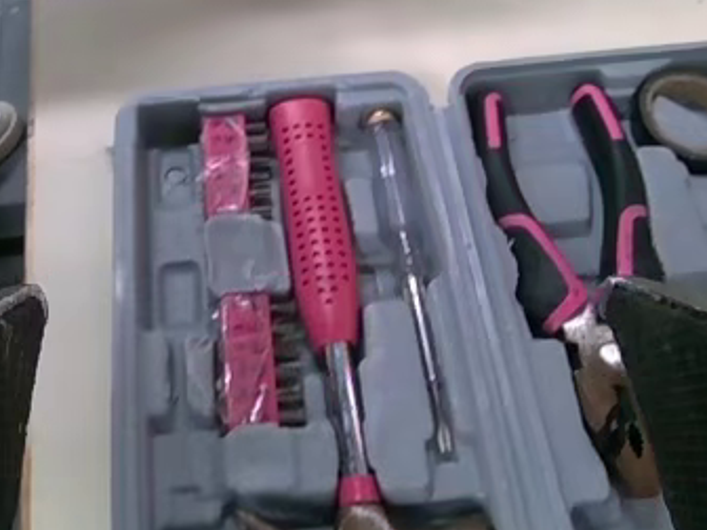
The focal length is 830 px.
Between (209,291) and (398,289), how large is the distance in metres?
0.065

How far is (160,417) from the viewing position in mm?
261

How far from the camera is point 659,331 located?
0.311 feet

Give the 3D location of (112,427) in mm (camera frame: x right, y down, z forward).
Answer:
(-77, 52, 255)

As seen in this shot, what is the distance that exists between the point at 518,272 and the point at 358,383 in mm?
68

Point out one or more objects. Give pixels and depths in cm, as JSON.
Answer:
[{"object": "pliers", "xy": [543, 280], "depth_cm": 28.5}, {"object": "hammer", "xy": [314, 242], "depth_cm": 28.8}]

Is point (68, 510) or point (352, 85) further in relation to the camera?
point (352, 85)

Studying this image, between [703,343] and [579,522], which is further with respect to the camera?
[579,522]

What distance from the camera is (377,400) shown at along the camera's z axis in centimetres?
26.4

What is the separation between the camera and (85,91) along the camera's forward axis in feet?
1.105

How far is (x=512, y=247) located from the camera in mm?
292

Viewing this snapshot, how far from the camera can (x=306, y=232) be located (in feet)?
0.947

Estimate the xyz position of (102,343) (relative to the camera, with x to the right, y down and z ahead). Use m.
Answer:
(-0.089, 0.028, 0.283)

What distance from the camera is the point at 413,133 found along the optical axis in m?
0.309

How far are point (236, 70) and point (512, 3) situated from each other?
125 millimetres

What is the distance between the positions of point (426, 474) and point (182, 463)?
2.98 inches

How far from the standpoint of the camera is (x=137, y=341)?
10.56 inches
